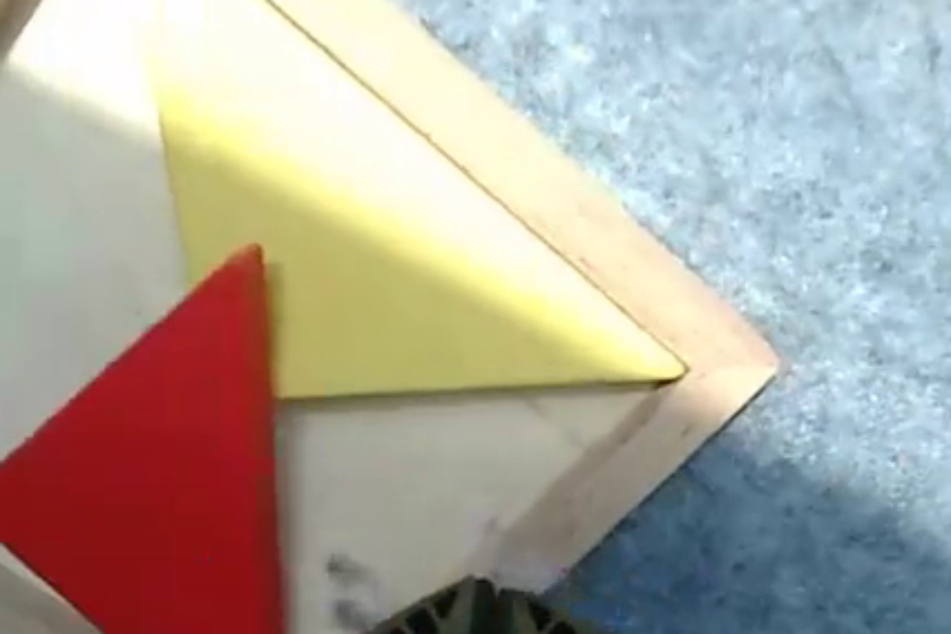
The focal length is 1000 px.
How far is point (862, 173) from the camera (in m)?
0.142
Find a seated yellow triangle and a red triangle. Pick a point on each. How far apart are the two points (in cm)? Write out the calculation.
Seated yellow triangle: pixel (411, 286), depth: about 14.0 cm
Red triangle: pixel (135, 501), depth: about 15.0 cm
Difference in the image plane: about 5.2 cm
Depth difference = 15.0 - 14.0 = 1.0 cm
Distance = sqrt(difference in the image plane^2 + depth difference^2) = sqrt(5.2^2 + 1.0^2) = 5.3 cm
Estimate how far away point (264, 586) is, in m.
0.157
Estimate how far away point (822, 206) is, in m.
0.144
